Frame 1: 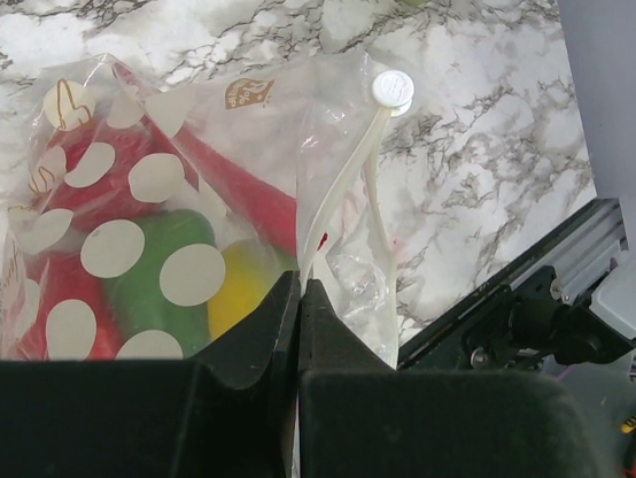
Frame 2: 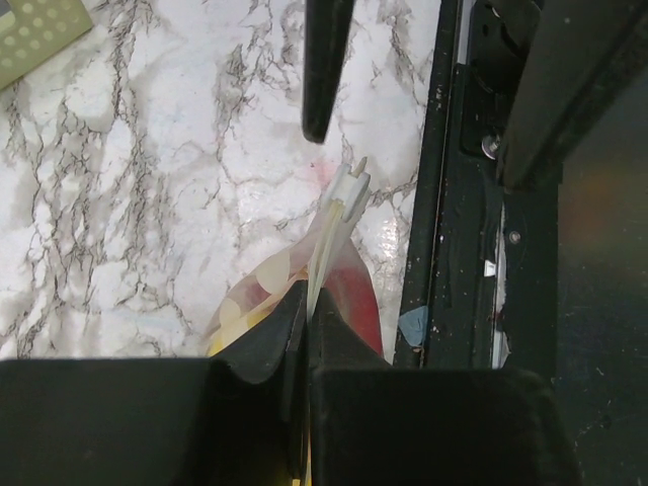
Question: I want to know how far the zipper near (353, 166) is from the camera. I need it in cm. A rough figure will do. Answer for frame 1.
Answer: approx. 16 cm

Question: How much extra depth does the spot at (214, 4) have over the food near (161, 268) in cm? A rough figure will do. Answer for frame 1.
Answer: approx. 17 cm

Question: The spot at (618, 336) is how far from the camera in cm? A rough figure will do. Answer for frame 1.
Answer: approx. 44 cm

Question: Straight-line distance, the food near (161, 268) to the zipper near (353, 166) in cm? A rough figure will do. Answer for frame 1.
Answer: approx. 9 cm

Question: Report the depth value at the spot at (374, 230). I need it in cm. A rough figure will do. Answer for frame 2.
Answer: approx. 38 cm

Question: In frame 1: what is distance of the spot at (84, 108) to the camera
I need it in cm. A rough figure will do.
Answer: approx. 28 cm

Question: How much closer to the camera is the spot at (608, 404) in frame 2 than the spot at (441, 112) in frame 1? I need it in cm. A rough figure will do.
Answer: 14 cm

